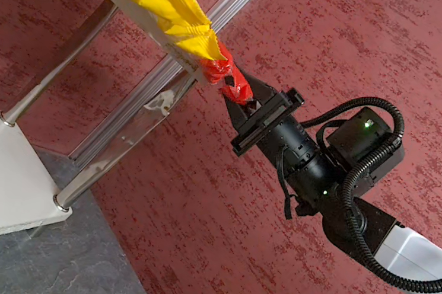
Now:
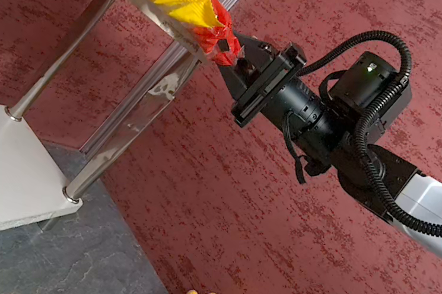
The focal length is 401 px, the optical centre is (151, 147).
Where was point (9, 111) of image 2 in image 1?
[3, 116]
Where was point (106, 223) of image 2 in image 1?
[93, 231]
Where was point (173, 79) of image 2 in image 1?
[169, 96]
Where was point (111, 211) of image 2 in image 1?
[98, 219]
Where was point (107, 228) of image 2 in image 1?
[93, 236]
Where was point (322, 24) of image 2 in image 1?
[312, 47]
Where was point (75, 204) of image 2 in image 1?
[65, 212]
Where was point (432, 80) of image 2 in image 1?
[414, 109]
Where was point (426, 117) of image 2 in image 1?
[408, 143]
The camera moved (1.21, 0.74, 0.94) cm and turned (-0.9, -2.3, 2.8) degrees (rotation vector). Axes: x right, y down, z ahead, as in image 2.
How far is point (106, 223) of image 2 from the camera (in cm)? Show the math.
Match in image 1: (93, 231)
Lens distortion: small, but non-square pixels can throw off triangulation
Depth ≈ 76.6 cm
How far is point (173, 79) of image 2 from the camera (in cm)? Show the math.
Match in image 1: (169, 96)
Lens distortion: small, but non-square pixels can throw off triangulation
Depth ≈ 52.4 cm
